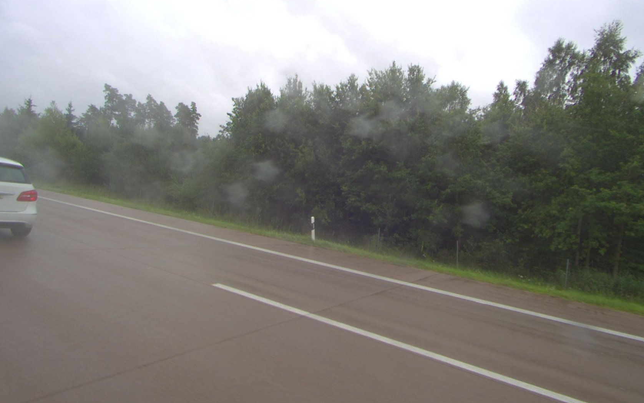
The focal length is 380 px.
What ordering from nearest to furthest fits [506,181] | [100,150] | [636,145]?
1. [636,145]
2. [506,181]
3. [100,150]

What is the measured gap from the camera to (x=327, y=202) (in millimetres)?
29170

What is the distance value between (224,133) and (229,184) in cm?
1132

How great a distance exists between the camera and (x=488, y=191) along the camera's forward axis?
22.5 meters

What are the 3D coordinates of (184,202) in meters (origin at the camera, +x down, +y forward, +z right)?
(0.05, 37.30, -13.47)

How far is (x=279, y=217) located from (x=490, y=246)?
61.6 feet

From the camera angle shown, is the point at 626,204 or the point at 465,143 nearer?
the point at 626,204

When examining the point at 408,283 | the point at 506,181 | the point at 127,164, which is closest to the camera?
the point at 408,283

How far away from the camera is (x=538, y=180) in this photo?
75.5 ft

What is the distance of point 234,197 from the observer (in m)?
37.5

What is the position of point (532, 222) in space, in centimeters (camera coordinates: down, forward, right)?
(129, 2376, 1329)

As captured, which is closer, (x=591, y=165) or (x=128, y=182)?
(x=591, y=165)

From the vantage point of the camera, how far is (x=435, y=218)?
23029 mm

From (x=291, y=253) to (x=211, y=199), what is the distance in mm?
26087

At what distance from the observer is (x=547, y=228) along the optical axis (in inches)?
858

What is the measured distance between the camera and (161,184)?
4015 cm

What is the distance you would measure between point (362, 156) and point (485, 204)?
29.8ft

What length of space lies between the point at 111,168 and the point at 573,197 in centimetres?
4419

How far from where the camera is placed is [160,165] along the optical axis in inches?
1595

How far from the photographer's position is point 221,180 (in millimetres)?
35324

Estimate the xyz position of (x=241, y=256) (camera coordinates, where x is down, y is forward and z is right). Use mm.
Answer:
(1261, 8999, -1904)

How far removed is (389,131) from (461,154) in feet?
16.9

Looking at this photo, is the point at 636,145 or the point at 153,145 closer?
the point at 636,145
